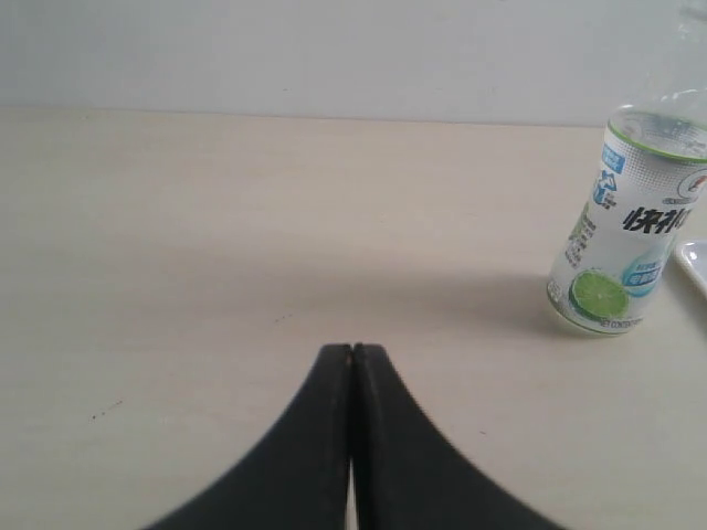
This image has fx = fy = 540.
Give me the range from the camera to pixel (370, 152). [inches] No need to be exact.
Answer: The camera is 24 in from pixel (370, 152).
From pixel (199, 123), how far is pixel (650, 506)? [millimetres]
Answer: Around 558 mm, point to point.
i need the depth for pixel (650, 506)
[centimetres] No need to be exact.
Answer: 28 cm from the camera.
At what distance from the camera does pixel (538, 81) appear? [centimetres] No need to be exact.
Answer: Looks like 66 cm.
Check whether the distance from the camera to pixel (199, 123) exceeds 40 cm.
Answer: Yes
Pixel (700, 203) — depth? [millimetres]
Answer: It's 549 mm away.
